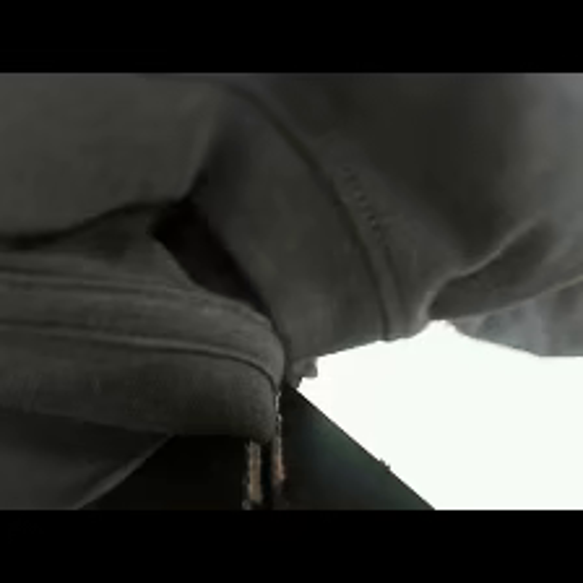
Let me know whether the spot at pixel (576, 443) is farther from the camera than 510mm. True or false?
False
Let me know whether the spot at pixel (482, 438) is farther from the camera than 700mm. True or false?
False
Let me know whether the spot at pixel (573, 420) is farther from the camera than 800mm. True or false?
False
